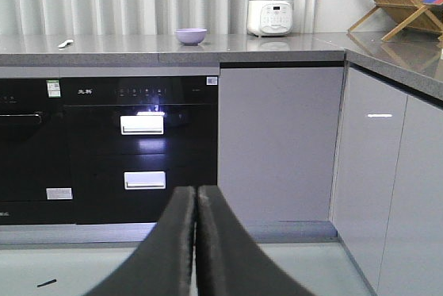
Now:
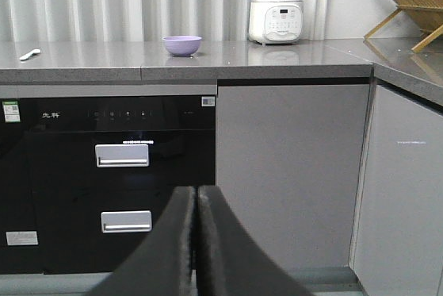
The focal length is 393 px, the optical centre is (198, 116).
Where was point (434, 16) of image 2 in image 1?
[403, 12]
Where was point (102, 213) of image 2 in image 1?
[125, 173]
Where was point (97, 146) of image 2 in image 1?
[121, 117]
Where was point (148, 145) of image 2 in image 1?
[163, 117]
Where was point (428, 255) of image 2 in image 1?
[381, 194]
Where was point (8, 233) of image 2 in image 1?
[48, 189]
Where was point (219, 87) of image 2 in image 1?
[221, 69]
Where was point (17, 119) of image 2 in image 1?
[58, 94]
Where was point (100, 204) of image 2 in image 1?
[123, 165]
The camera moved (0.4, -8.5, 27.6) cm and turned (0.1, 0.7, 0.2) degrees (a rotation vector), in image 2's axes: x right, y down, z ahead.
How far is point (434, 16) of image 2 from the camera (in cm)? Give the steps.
Same point in image 1: (403, 12)
Lens distortion: small
Without the rotation = (403, 12) rotated by (-0.1, -0.7, -0.2) degrees = (396, 13)
Parallax in x = 396 - 434 = -38 px
Pixels from centre = 396 - 198 = 198 px
Depth = (focal length · move right - pixels from centre · move ahead) / parallax = (393 · 0.4 - 198 · 27.6) / (-38) = (157.2 - 5464.8) / (-38) = -5307.6 / (-38) = 139.7 cm
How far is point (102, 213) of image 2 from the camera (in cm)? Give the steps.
Same point in image 1: (125, 173)
Lens distortion: small
Without the rotation = (125, 173) rotated by (-0.1, -0.7, -0.2) degrees = (120, 174)
Parallax in y = 174 - 213 = -39 px
Pixels from centre = 174 - 116 = 58 px
Depth = (focal length · move down - pixels from centre · move ahead) / parallax = (393 · (-8.5) - 58 · 27.6) / (-39) = (-3340.5 - 1600.8) / (-39) = -4941.3 / (-39) = 126.7 cm
